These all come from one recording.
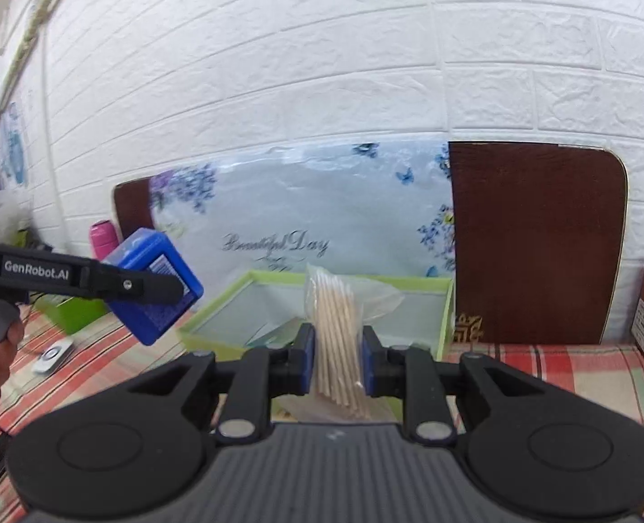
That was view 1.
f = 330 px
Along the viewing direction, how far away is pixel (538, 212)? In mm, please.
roughly 304 mm
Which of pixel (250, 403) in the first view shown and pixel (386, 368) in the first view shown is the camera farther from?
pixel (386, 368) in the first view shown
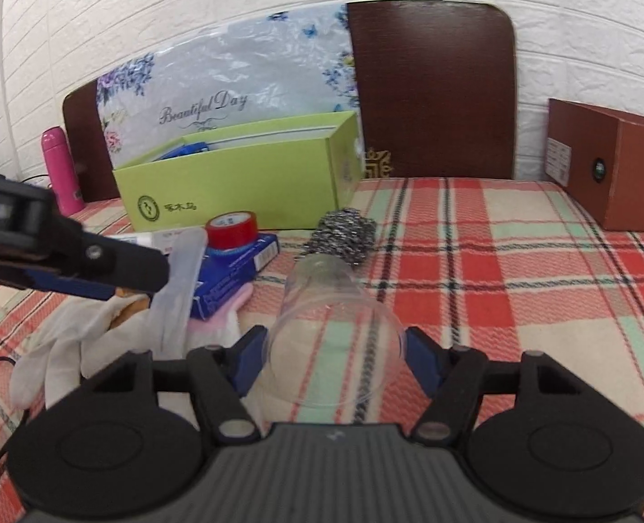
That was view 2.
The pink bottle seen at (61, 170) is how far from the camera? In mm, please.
roughly 528 mm
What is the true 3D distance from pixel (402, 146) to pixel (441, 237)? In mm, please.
roughly 185 mm
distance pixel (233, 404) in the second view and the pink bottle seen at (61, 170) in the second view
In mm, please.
roughly 736 mm
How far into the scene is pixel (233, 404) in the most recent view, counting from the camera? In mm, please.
roughly 66 mm
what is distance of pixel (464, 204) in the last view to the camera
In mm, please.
roughly 323 mm
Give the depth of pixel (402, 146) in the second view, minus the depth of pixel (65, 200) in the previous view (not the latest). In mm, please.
-333 mm
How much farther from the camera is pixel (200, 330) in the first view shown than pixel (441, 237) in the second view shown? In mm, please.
95 mm
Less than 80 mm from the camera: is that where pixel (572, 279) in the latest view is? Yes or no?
no
